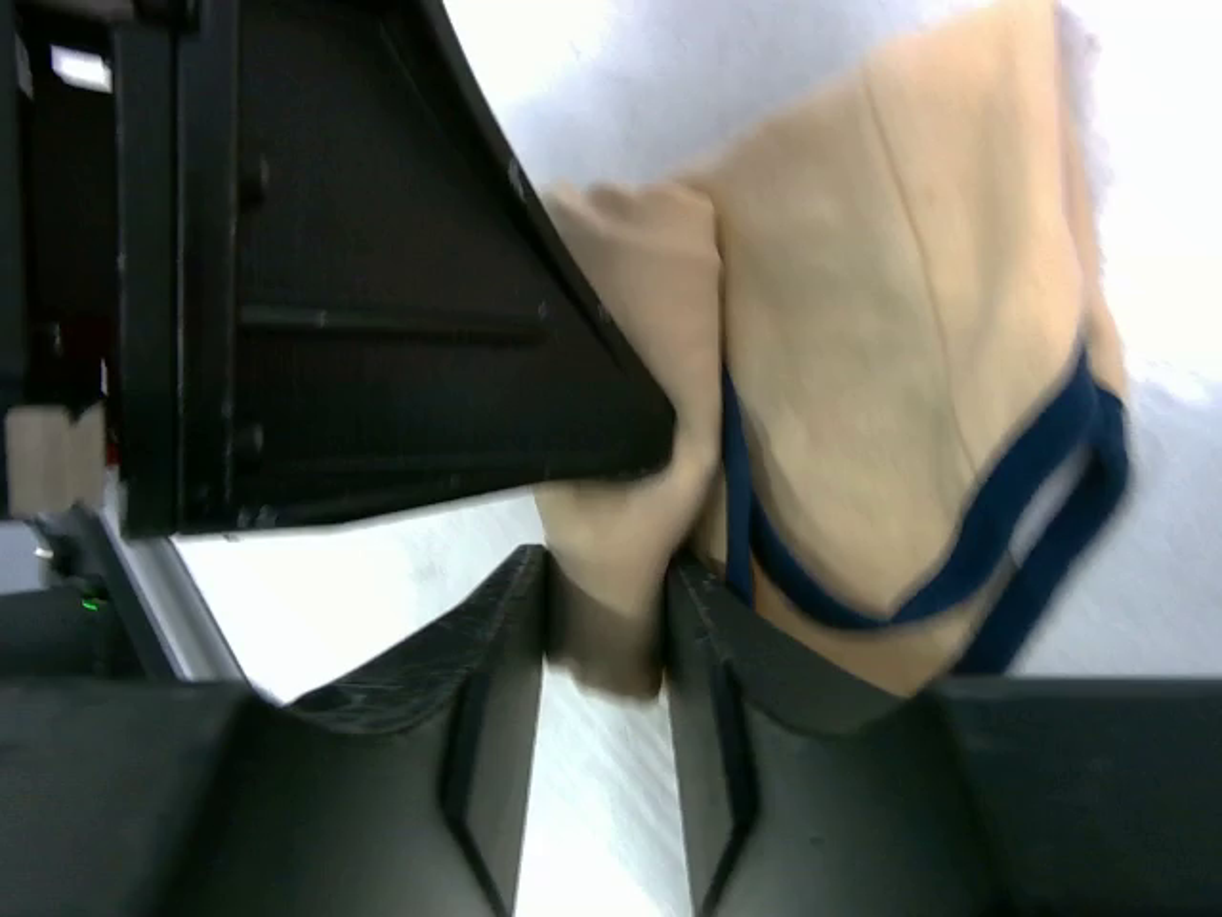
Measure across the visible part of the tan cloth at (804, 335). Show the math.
True span ≈ 8.6 cm
Edges: (742, 137), (893, 613)
Span in pixels = sqrt((893 - 742)^2 + (613 - 137)^2) = 499 px
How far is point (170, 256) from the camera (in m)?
0.074
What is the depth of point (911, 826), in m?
0.037
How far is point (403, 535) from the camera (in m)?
0.212
